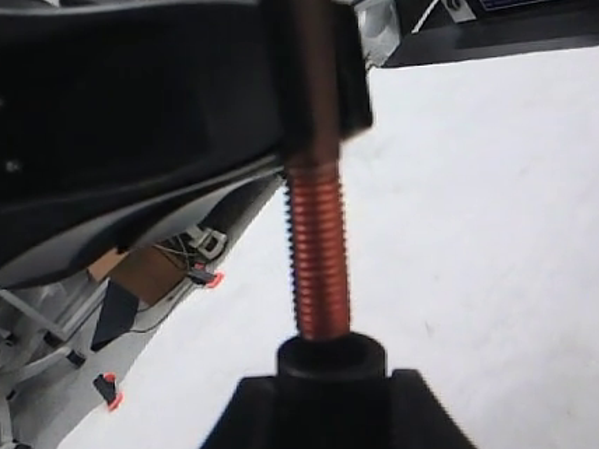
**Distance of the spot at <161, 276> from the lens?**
approx. 2.330 metres

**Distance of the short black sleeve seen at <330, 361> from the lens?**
approx. 0.106 metres

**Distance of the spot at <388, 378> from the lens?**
approx. 0.109 metres

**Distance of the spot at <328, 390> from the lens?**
approx. 0.102 metres

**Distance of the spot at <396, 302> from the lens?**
approx. 0.515 metres

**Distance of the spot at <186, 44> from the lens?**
approx. 0.111 metres

